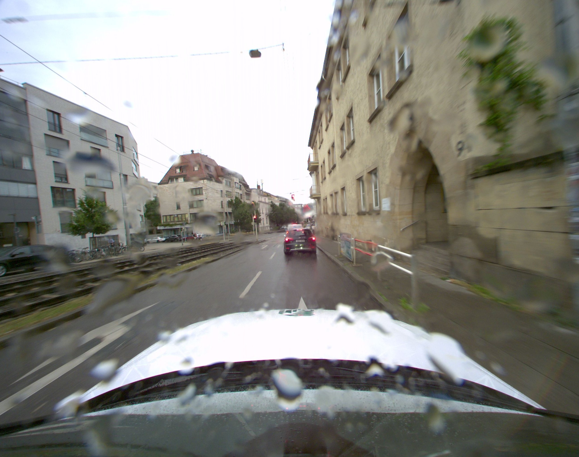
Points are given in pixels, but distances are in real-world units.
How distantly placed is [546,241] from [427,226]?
4.86 meters

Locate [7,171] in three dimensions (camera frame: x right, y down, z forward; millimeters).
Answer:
(-27782, -5347, 21042)

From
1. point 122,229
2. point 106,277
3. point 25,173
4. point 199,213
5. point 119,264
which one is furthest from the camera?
point 199,213

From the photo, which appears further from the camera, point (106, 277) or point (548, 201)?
point (106, 277)

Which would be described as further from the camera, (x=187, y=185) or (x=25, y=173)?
(x=187, y=185)

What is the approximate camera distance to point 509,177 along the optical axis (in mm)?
3425

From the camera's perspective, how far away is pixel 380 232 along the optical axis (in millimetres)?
8776

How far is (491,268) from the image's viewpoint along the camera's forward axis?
3.85 meters

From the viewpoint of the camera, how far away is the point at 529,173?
3.12 meters

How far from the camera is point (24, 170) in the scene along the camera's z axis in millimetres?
22180

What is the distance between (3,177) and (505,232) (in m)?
35.9

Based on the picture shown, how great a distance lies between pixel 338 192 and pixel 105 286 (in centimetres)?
1414

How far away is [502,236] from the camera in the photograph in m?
3.62

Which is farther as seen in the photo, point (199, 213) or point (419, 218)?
point (199, 213)

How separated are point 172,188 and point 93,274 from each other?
53.7 metres

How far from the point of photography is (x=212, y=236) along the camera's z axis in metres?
55.5

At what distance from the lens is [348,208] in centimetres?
1362

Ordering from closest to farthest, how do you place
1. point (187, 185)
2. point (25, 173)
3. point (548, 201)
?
point (548, 201), point (25, 173), point (187, 185)

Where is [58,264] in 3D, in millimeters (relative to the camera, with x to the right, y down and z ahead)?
(-15741, 2477, 14508)

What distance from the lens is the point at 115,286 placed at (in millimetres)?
5877

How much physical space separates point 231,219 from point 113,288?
62.1m

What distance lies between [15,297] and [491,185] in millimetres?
11353

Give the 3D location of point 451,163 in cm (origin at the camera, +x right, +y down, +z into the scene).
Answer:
(342, -137, 469)
